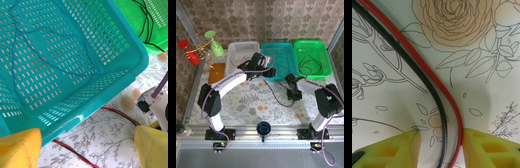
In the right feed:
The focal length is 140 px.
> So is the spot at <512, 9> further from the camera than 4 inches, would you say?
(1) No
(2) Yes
(1) No
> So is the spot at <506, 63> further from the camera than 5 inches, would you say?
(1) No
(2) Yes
(1) No
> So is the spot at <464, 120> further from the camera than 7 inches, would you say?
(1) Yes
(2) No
(2) No
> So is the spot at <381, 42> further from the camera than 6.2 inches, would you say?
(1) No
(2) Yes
(1) No
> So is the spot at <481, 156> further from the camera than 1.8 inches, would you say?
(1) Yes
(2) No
(1) Yes
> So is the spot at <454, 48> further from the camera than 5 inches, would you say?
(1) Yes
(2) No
(2) No
